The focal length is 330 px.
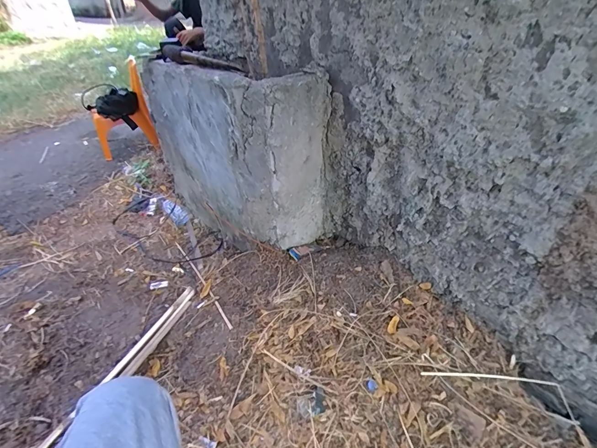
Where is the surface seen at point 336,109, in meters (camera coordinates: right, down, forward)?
(0.108, -0.328, 0.941)

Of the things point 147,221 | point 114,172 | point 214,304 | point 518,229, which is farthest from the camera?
point 114,172

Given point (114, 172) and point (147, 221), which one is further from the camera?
point (114, 172)

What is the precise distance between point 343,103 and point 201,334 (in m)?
0.77

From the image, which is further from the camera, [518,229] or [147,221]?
[147,221]

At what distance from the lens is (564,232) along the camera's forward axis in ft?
2.16

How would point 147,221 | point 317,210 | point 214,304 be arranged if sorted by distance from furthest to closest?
point 147,221
point 317,210
point 214,304

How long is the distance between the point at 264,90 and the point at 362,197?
1.387ft

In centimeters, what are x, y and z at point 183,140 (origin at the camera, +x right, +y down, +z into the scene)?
(-40.7, -29.8, 117.1)

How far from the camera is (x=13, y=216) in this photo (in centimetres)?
139.6

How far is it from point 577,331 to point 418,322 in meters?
0.34

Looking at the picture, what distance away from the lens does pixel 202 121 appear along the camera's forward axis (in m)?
0.99

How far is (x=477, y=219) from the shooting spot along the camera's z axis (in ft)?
2.58

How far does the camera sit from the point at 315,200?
1094mm

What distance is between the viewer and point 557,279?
70.0cm

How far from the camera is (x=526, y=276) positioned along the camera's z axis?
74.7 centimetres

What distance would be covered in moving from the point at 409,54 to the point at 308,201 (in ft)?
1.67

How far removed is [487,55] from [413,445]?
808 millimetres

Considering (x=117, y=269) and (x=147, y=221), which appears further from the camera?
(x=147, y=221)

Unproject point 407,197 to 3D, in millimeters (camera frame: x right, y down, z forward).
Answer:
(293, -72, 887)

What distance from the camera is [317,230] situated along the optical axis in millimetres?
1168

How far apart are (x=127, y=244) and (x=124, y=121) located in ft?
2.53

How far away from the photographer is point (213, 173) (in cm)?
109.8
